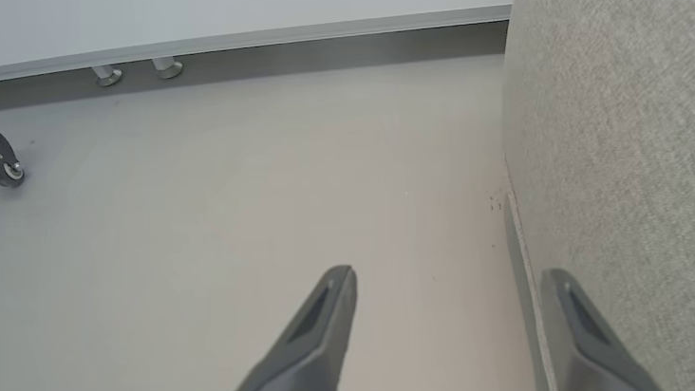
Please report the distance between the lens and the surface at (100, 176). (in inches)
25.2 in from the camera.

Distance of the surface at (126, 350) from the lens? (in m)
Maybe 0.474 m.

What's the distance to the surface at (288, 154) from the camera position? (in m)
Depth: 0.592 m.

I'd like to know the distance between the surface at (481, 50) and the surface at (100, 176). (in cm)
Just about 51.7 cm.

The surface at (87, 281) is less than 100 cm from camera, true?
Yes.

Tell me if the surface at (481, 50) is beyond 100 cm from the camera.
No.

